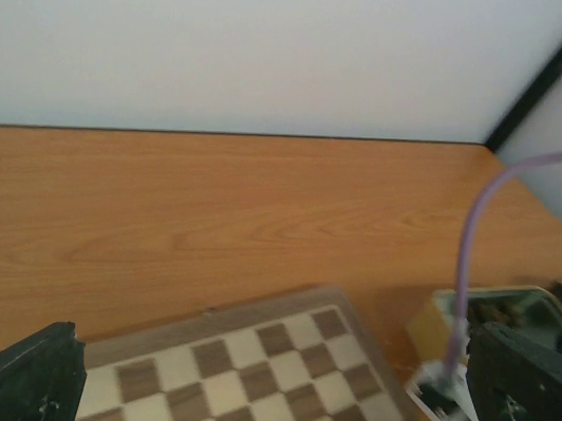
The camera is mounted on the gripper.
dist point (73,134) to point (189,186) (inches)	6.6
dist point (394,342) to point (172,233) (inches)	10.6
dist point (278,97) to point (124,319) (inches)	15.9
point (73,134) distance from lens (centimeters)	52.2
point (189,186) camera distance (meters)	0.520
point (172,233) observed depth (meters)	0.459
